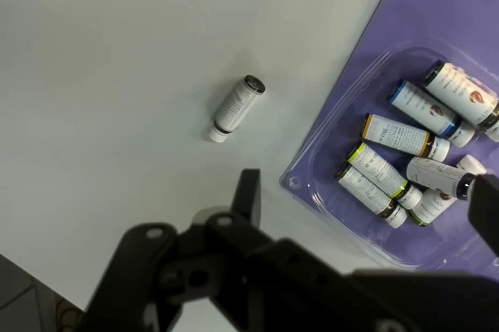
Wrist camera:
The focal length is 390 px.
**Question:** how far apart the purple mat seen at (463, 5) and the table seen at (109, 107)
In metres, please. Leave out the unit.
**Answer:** 0.392

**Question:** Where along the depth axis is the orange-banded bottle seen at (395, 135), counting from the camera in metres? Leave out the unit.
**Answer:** 0.352

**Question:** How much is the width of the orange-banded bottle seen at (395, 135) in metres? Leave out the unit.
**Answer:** 0.025

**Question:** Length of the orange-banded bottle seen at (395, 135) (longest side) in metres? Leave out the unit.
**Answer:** 0.077

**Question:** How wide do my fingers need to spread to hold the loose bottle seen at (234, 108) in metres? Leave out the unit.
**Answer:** 0.028

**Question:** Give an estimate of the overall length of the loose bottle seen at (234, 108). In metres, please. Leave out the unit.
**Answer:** 0.082

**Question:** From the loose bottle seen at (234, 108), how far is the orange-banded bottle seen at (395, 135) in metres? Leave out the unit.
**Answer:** 0.158

